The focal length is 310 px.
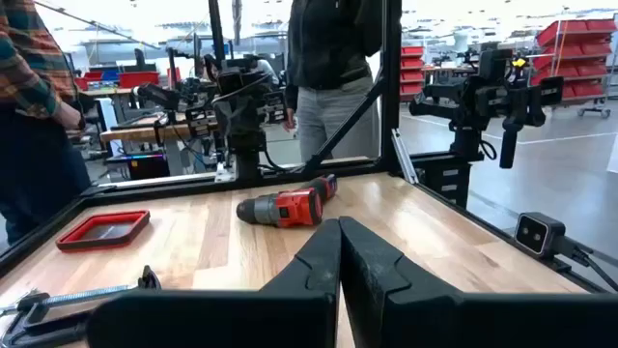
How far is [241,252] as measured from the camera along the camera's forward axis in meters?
0.47

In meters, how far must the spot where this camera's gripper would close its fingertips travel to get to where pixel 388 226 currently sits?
0.44

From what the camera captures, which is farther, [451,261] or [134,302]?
[451,261]

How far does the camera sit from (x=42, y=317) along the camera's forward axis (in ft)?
1.15

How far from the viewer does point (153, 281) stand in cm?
39.0

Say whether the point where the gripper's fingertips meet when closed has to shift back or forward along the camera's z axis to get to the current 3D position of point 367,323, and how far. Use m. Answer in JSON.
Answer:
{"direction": "back", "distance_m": 0.032}

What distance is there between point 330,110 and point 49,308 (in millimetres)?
996

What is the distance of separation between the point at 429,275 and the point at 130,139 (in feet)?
8.02

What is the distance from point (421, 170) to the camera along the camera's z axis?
0.87m

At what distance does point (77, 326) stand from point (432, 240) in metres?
0.47

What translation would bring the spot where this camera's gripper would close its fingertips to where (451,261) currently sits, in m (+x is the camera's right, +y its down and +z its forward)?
(0.180, 0.096, 0.312)

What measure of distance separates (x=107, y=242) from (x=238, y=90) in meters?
0.34

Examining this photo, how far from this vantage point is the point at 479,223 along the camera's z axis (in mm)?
516

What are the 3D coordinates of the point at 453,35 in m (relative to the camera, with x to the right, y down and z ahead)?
(2.149, -2.130, 4.677)

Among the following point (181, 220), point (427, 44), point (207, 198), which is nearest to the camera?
point (181, 220)

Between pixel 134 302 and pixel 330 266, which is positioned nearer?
pixel 134 302

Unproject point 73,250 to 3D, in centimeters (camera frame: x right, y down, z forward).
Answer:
(-39.0, 12.2, 50.8)

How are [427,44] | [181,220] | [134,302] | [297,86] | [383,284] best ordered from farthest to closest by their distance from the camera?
[427,44] > [297,86] > [181,220] > [383,284] > [134,302]

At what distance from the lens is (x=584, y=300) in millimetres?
35

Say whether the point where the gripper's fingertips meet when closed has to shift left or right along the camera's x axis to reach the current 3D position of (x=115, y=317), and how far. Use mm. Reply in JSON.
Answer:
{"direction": "left", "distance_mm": 33}

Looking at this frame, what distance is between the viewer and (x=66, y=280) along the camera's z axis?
427 millimetres

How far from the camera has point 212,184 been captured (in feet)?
2.38

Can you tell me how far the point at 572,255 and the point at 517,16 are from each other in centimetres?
554.5

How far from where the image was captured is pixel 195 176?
0.79m

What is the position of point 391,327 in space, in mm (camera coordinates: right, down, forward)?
(16, 29, 60)

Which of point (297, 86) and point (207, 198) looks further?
point (297, 86)

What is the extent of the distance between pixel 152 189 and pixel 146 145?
1.87 meters
